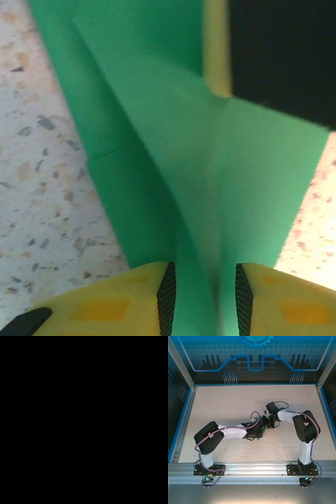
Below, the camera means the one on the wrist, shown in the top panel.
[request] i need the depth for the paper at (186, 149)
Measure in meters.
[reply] 0.097 meters, roughly.
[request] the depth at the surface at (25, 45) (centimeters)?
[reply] Roughly 8.9 centimeters from the viewpoint.
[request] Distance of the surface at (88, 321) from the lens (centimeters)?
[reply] Around 6.4 centimeters.
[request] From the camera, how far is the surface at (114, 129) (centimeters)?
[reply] About 9.3 centimeters.
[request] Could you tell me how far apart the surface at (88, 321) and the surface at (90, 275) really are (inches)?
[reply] They're about 1.3 inches apart.
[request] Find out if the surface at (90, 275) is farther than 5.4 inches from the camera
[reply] no
